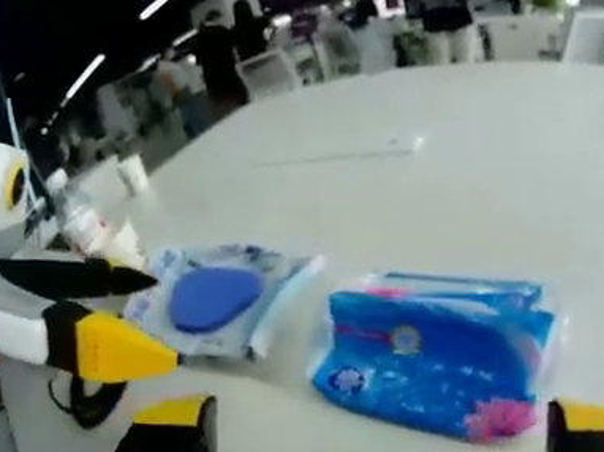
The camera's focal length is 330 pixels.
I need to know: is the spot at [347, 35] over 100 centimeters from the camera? yes
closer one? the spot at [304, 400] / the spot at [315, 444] the spot at [315, 444]
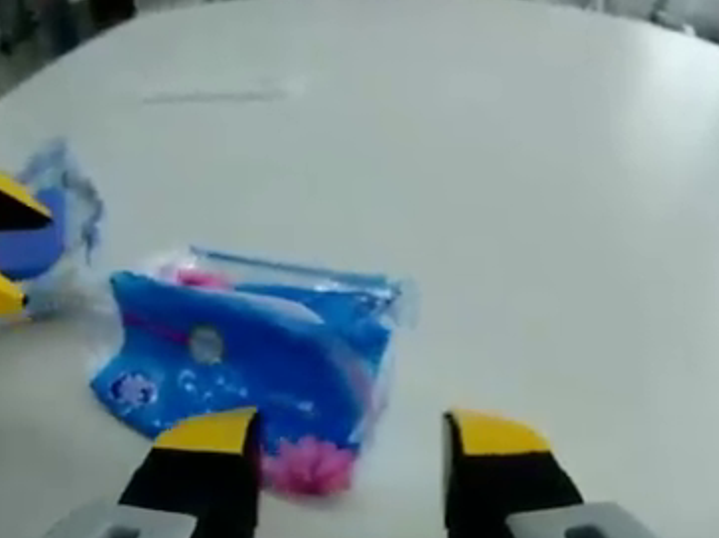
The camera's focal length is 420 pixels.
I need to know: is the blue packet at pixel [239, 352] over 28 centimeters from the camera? no
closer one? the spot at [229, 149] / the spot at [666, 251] the spot at [666, 251]
